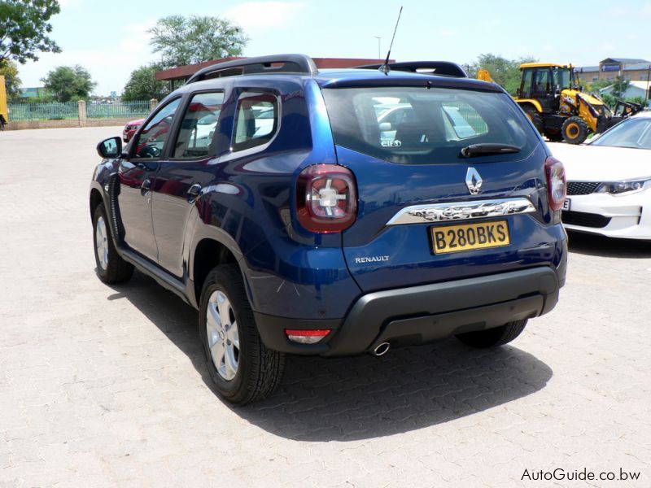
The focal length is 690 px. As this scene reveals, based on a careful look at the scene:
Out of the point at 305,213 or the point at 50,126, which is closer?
the point at 305,213

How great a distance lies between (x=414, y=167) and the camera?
3367mm

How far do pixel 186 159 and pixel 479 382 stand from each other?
2.27 metres

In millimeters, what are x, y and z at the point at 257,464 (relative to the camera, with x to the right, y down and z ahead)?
(-315, 1019, 3197)

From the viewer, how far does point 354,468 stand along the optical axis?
315cm

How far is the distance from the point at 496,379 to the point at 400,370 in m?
0.59

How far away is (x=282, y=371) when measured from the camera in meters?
3.66

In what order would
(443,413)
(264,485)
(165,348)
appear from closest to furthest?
1. (264,485)
2. (443,413)
3. (165,348)

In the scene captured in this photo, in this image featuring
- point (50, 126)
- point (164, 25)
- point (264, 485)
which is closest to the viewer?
point (264, 485)

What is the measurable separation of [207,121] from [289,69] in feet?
2.20

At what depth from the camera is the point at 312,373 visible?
4.32 metres

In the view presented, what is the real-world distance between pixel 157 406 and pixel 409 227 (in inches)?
67.8

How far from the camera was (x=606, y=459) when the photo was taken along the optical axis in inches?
126

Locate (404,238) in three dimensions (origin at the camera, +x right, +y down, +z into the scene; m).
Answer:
(0.38, -0.03, 3.31)

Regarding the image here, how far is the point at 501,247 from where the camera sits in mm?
3562

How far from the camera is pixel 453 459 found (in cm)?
321

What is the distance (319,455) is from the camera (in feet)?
10.7

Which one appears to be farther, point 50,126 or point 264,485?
point 50,126

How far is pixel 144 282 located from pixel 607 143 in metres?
6.32

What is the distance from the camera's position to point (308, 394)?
157 inches

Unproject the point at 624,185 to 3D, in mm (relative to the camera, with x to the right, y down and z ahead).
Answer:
(3278, -638, 7570)

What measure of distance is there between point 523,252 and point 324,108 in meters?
1.30
